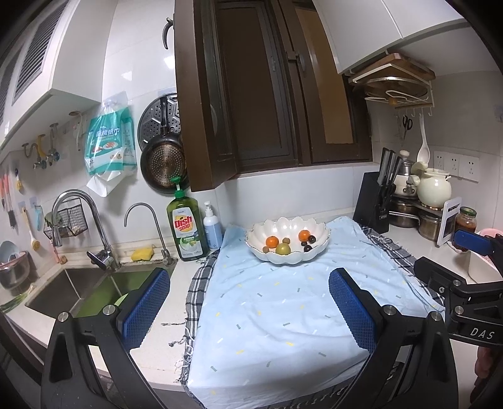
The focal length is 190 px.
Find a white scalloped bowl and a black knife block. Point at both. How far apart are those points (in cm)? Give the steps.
White scalloped bowl: pixel (283, 227), depth ≈ 74.1 cm
Black knife block: pixel (373, 205), depth ≈ 62.3 cm
Difference in the image plane ≈ 34.5 cm
Depth difference = 74.1 - 62.3 = 11.8 cm
Total distance = √(difference in the image plane² + depth difference²) = √(34.5² + 11.8²) = 36.5 cm
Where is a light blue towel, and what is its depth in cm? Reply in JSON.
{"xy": [275, 338], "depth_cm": 31.2}
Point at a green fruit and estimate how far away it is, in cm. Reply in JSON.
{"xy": [283, 249], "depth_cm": 57.9}
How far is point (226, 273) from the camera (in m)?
0.56
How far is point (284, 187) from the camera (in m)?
0.74
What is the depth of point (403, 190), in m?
0.60
